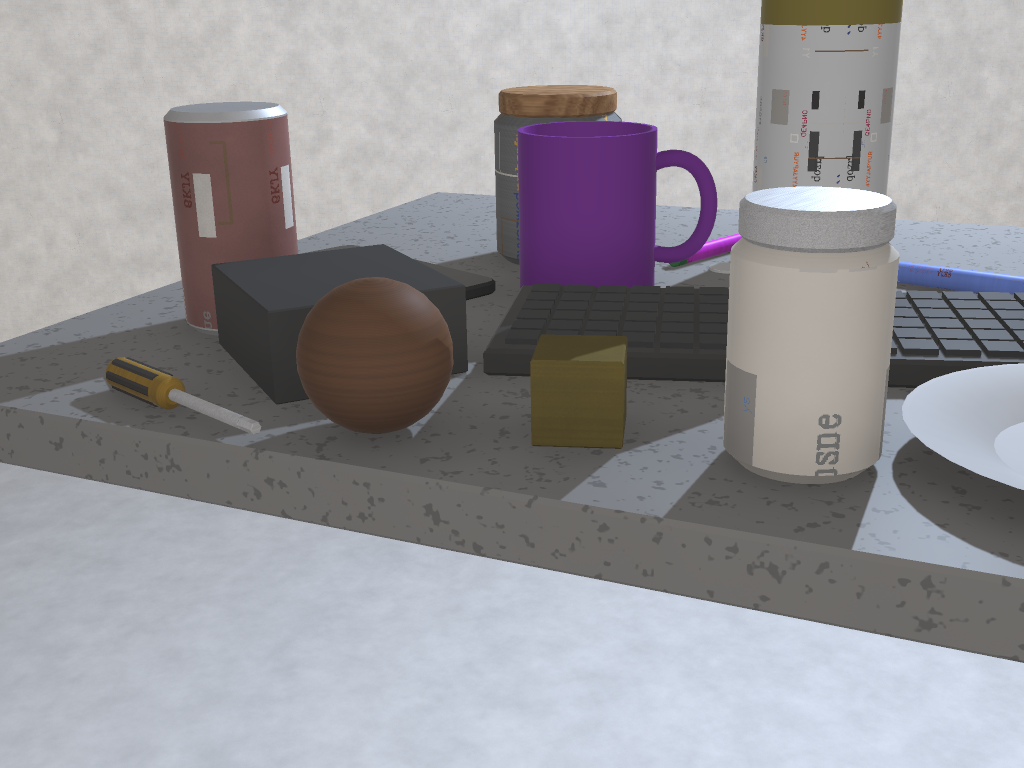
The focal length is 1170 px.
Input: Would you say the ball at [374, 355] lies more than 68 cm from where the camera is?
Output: Nope
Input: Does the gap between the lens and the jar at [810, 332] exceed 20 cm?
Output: Yep
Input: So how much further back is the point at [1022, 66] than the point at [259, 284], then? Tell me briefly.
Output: 258.2 cm.
